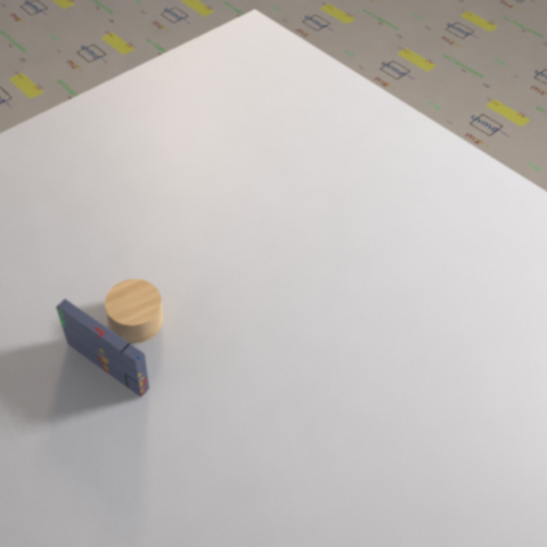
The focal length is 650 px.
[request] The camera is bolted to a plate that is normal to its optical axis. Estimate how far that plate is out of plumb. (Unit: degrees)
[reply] 53 deg
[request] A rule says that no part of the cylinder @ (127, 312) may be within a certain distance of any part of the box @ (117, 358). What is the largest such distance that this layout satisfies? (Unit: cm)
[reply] 1.7cm
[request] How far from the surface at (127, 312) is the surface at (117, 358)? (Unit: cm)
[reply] 4.6cm
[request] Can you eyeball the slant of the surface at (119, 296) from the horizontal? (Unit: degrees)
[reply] 0 deg
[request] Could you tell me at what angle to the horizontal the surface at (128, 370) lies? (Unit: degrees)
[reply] 90 deg
